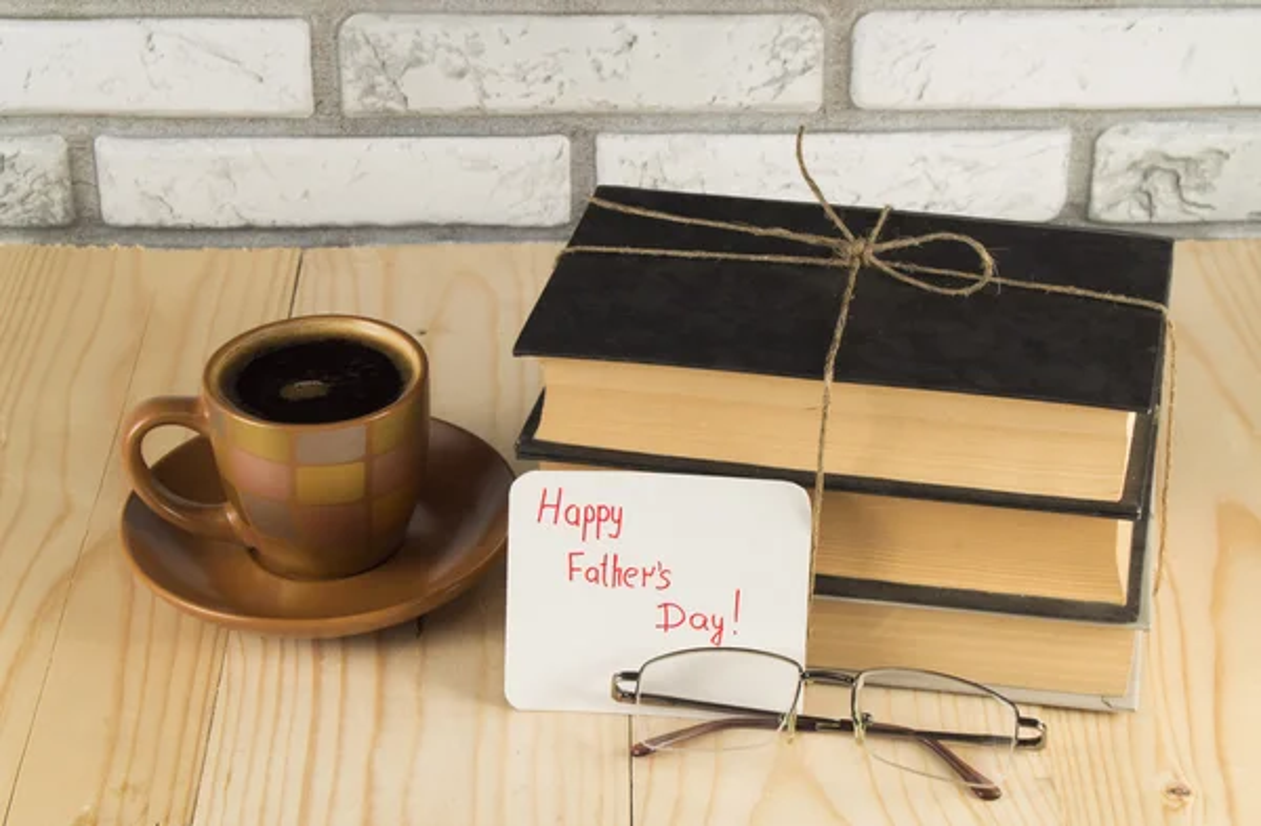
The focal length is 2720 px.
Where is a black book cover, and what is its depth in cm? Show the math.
Location: (879, 307)
Endpoints: (551, 282), (1163, 326)
Size in the image = √((1163 − 551)² + (326 − 282)²) = 614 px
Physical size ≈ 19.5 cm
Depth = focal length × physical size / size in the image = 2720 × 19.5 / 614 = 86.4 cm
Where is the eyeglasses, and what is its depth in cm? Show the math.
Location: (877, 711)
Endpoints: (612, 686), (1045, 740)
Size in the image = √((1045 − 612)² + (740 − 686)²) = 436 px
Physical size ≈ 13.9 cm
Depth = focal length × physical size / size in the image = 2720 × 13.9 / 436 = 86.7 cm
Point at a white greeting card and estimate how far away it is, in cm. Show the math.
Location: (646, 576)
Endpoints: (507, 610), (808, 537)
Size in the image = √((808 − 507)² + (610 − 537)²) = 310 px
Physical size ≈ 9.8 cm
Depth = focal length × physical size / size in the image = 2720 × 9.8 / 310 = 86.0 cm
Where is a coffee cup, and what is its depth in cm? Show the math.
Location: (301, 444)
Endpoints: (143, 501), (427, 398)
Size in the image = √((427 − 143)² + (501 − 398)²) = 302 px
Physical size ≈ 9.9 cm
Depth = focal length × physical size / size in the image = 2720 × 9.9 / 302 = 89.2 cm
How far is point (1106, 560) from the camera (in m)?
0.84
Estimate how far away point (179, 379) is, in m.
1.07
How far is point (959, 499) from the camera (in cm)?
83.7
